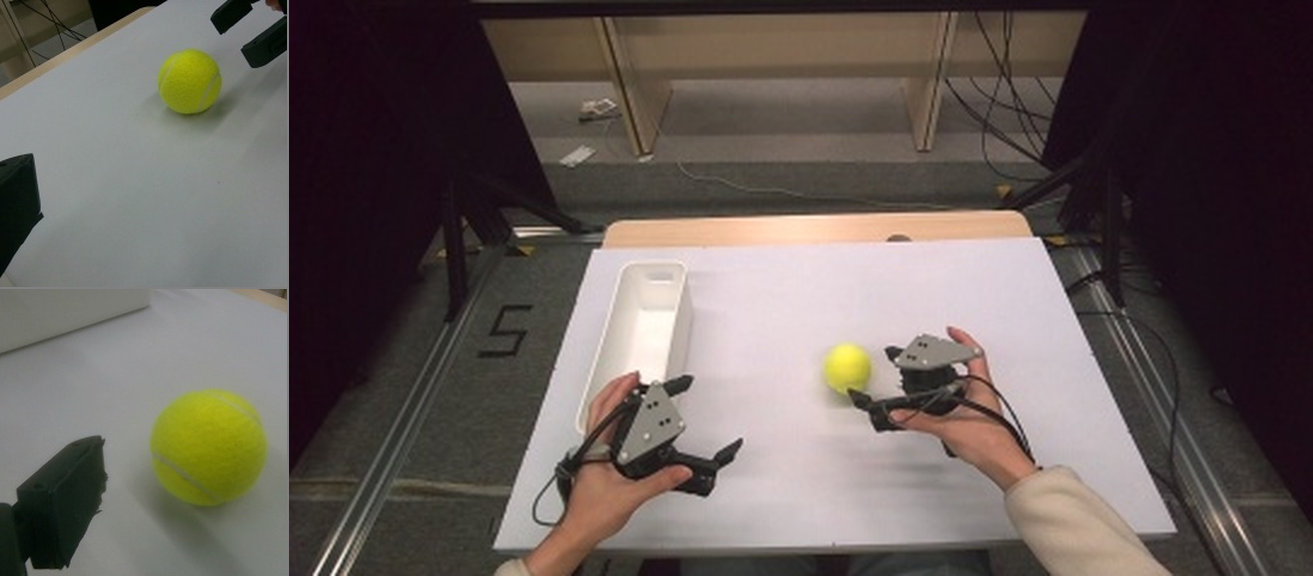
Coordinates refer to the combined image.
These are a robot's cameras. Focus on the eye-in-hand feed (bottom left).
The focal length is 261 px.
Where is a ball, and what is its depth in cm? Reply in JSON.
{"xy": [208, 446], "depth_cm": 12.7}
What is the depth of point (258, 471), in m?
0.141
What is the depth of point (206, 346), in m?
0.293
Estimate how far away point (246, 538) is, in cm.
15.5
